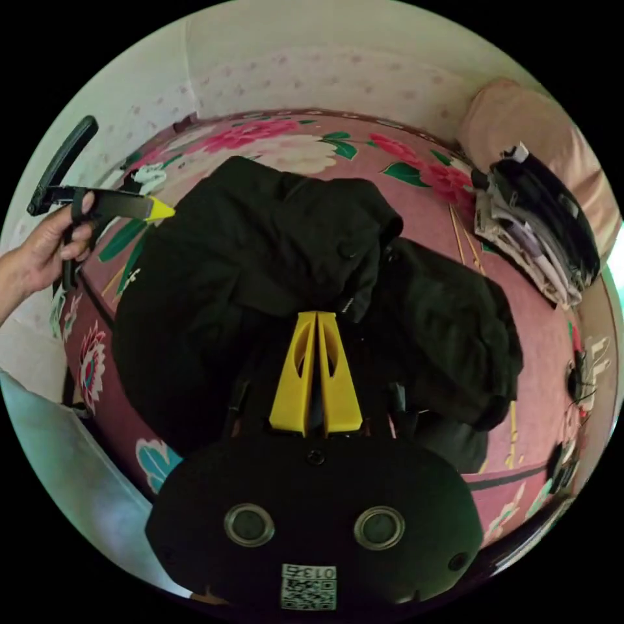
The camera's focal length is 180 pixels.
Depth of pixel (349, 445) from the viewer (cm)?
Approx. 4.8 cm
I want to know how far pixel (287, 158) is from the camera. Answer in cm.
Approx. 46.7 cm
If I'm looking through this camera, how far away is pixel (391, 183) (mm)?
Approx. 423 mm
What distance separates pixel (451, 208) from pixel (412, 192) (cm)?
Approx. 13.7 cm
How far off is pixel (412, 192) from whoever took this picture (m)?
Approx. 0.414 m
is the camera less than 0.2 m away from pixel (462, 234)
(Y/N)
N
